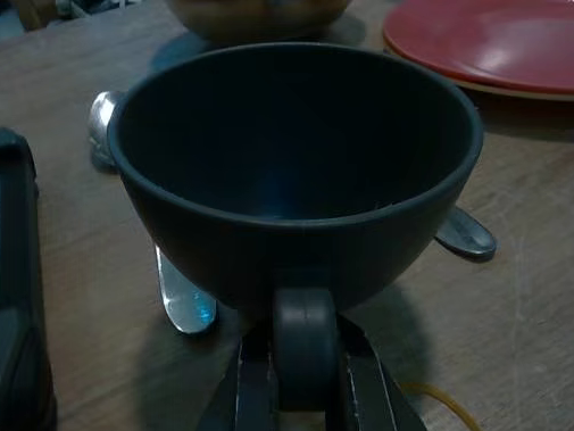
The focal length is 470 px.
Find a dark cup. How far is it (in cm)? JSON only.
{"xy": [280, 165], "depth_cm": 16.5}
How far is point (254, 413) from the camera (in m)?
0.075
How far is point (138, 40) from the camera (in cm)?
43.2
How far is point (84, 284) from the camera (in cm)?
19.7
